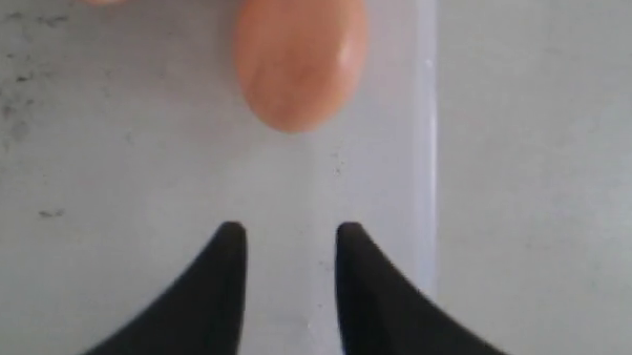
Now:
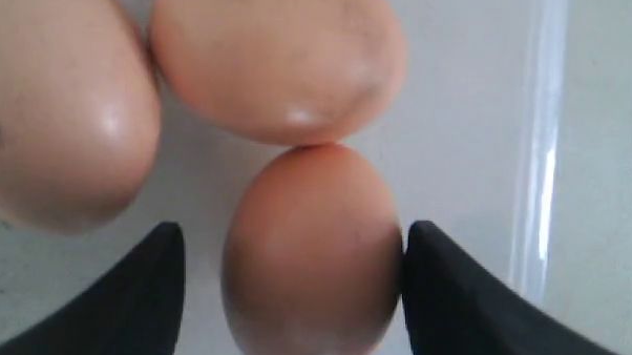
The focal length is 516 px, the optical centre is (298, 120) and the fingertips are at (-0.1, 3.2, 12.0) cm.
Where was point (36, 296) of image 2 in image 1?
[74, 79]
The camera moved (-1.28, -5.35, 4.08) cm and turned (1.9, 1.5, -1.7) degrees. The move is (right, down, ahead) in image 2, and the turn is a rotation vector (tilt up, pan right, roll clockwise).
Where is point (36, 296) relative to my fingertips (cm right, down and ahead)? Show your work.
Match in image 1: (74, 79)
Lens distortion: small
Corrected for the turn = (74, 79) rotated by (-1.9, -1.5, 1.7) degrees = (59, 89)
Parallax in y = 89 − 296 = -207 px
Pixels from centre = 89 − 120 = -31 px
Depth = (focal length × move down − pixels from centre × move ahead) / parallax = (516 × (-5.35) − (-31) × 4.08) / (-207) = (-2760.6 − (-126.48)) / (-207) = -2634.12 / (-207) = 12.7 cm
Right of the camera = (x − centre x) × depth / focal length = (36 − 298) × 12.7 / 516 = -6.4 cm
Down from the camera = (y − centre y) × depth / focal length = (296 − 120) × 12.7 / 516 = 4.3 cm
Offset = (right, down, depth) − fingertips = (-6.4, 4.3, 12.7) − (-0.1, 3.2, 12.0) = (-6.3, 1.1, 0.7) cm
Would closing now pinch that exact spot? no
